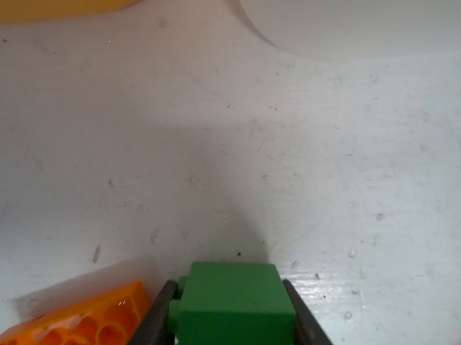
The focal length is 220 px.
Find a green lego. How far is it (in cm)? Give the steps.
Pixel: (231, 318)
Endpoints: (169, 313), (295, 313)
Span in pixels = 295 - 169 = 126 px
Real span: about 4.2 cm
Depth = focal length * real span / span in pixels = 220 * 4.2 / 126 = 7.3 cm
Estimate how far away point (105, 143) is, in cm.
10.2
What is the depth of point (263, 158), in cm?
10.3
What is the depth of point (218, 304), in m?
0.072
